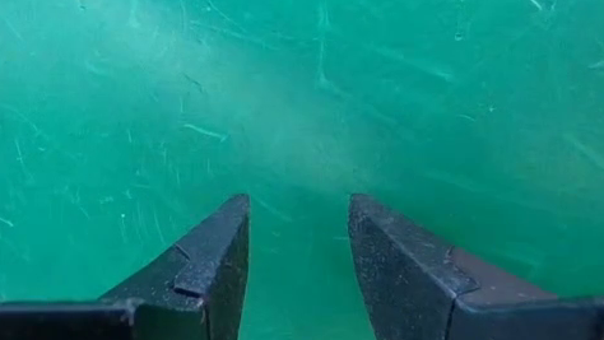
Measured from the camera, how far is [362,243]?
99 millimetres

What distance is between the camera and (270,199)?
0.13m

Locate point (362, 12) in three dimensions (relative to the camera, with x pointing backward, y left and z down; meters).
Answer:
(-0.125, -0.018, -0.048)

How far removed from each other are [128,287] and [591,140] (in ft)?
0.36

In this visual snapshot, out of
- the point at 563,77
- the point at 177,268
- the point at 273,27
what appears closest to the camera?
the point at 177,268

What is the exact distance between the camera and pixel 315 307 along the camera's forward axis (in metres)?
0.13

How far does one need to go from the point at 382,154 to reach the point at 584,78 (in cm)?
5.3

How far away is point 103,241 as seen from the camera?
152 millimetres

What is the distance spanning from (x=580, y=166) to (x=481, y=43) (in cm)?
3.9

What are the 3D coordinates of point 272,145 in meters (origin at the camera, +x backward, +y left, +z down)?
(-0.133, 0.010, -0.008)

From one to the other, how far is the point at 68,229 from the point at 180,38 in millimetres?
87

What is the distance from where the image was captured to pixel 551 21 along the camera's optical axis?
110 mm

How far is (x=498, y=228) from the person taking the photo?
0.371 ft

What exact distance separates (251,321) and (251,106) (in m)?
0.07

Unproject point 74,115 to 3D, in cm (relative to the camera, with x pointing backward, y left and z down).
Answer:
(-15.9, 9.1, -2.2)

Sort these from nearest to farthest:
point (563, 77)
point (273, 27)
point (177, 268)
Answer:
1. point (177, 268)
2. point (563, 77)
3. point (273, 27)

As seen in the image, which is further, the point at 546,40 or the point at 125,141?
the point at 125,141

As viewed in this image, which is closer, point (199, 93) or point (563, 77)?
point (563, 77)

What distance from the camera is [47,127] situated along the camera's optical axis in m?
0.16

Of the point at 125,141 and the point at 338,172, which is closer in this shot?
the point at 338,172

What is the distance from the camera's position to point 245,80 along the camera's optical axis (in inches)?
5.35

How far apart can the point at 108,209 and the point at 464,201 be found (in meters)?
0.12

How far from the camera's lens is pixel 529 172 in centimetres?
11.1
